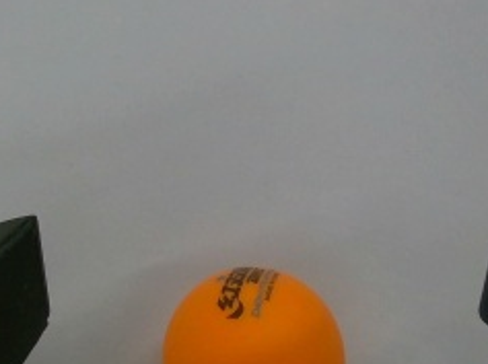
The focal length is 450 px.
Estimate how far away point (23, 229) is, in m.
0.08
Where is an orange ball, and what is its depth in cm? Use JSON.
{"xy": [254, 358], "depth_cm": 8.5}
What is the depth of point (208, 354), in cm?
8.7
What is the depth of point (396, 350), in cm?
12.6
